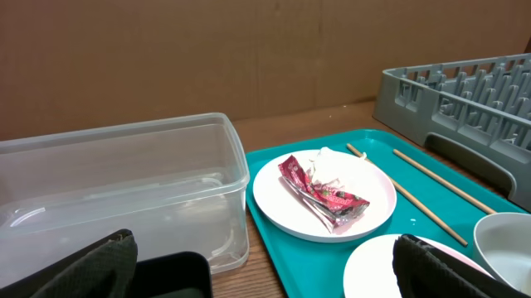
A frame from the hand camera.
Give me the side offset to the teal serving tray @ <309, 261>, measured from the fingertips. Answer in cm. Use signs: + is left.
-4.6
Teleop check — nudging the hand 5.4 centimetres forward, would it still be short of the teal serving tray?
yes
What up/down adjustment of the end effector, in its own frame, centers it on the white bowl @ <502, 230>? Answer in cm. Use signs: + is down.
12.3
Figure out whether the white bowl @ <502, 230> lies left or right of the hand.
right
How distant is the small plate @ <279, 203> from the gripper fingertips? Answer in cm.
26.5
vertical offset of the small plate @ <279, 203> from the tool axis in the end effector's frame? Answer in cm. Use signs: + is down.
14.9
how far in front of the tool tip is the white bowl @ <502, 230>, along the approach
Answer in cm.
13.9
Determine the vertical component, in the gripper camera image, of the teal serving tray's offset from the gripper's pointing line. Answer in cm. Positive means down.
16.1
